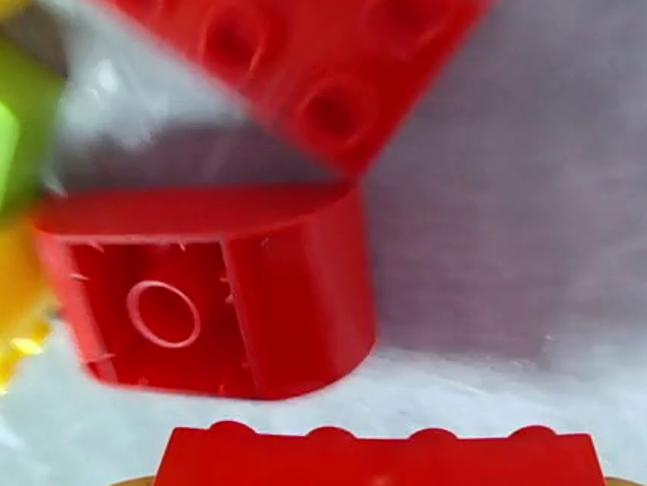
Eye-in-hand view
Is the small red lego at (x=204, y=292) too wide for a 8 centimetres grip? no
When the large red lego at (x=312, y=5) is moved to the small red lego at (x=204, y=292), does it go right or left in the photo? left
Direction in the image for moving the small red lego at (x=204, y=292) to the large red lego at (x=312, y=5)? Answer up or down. up
